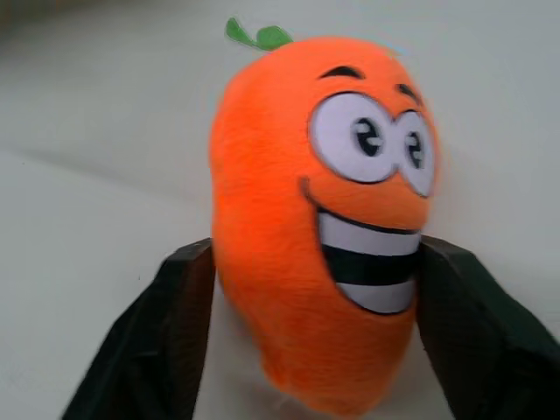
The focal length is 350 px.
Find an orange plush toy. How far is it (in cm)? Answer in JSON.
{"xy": [325, 153], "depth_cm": 7.7}
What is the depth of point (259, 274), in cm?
7.7
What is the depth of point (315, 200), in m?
0.076
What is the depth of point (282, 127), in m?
0.080
